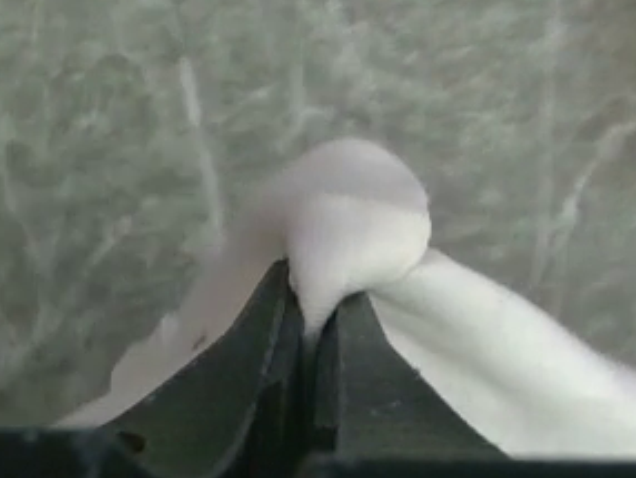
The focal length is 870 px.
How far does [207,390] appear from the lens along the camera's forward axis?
9.3 centimetres

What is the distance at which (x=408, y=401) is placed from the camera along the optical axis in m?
0.089

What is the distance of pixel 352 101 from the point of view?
18.04 inches

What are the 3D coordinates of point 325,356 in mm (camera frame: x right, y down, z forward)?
(1, 14, 108)

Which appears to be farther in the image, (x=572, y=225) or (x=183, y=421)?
(x=572, y=225)

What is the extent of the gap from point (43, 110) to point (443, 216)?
23.5cm

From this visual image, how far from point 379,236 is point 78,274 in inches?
9.77

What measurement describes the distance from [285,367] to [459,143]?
420 millimetres

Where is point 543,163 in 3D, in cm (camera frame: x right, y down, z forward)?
(14.5, -4.9, 55.3)

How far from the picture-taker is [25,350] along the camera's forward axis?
35.9 cm

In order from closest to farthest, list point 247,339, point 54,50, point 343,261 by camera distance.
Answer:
point 247,339, point 343,261, point 54,50

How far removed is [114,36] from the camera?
1.239ft

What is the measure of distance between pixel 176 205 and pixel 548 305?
0.271 m

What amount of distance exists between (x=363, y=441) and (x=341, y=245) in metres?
0.068

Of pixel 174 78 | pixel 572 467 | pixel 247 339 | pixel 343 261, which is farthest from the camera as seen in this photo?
pixel 174 78

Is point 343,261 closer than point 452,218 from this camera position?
Yes

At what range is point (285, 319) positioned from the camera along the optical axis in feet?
0.385

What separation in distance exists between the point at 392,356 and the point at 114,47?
1.006 ft

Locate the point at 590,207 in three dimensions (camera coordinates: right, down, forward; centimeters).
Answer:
(18.5, -2.1, 58.3)

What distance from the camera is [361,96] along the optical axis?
461 millimetres

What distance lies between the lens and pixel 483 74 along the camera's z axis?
0.518 m

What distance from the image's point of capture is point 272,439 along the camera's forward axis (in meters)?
0.079

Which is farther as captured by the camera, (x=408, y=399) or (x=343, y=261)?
(x=343, y=261)
